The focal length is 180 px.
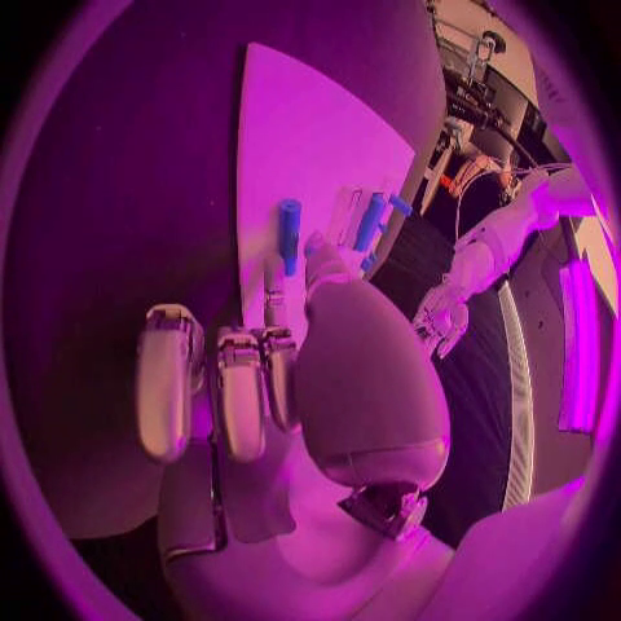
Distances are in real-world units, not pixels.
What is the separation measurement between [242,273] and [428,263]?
1.94 m

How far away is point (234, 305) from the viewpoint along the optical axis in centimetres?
13.0

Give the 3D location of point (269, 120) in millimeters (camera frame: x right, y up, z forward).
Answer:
(-19, 78, 69)

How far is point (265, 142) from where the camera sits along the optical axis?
0.249 feet

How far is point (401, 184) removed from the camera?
31.1 cm

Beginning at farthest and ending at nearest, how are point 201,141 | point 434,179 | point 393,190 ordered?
point 434,179
point 393,190
point 201,141

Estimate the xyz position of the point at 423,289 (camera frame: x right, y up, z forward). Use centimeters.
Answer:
(103.5, 14.1, 133.8)

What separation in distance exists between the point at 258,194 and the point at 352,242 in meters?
0.15

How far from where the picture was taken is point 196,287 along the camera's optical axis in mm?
93

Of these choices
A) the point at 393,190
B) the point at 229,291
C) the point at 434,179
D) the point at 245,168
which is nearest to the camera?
the point at 245,168

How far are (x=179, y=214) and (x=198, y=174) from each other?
1.7 cm

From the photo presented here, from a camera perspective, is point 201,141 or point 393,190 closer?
point 201,141

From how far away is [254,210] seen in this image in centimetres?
9.6

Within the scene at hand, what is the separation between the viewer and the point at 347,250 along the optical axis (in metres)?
0.26

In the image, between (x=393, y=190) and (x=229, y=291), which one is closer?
(x=229, y=291)

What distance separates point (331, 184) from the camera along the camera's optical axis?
139 millimetres

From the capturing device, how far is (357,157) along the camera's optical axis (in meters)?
0.14

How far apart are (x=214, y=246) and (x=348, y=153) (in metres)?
0.13

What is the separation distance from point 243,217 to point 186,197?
35mm

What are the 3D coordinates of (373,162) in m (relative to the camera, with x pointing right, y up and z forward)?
(0.079, 0.139, 0.171)

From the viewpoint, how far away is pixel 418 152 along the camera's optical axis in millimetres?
297

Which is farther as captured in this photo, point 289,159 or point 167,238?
point 289,159
